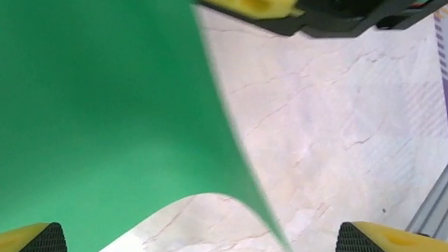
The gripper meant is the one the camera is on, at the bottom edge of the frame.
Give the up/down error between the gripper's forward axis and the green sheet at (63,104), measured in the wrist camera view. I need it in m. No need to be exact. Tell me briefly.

0.01 m up.

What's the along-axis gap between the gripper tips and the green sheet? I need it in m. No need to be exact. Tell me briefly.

About 0.06 m, forward only.

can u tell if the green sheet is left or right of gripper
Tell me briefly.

The green sheet? left.

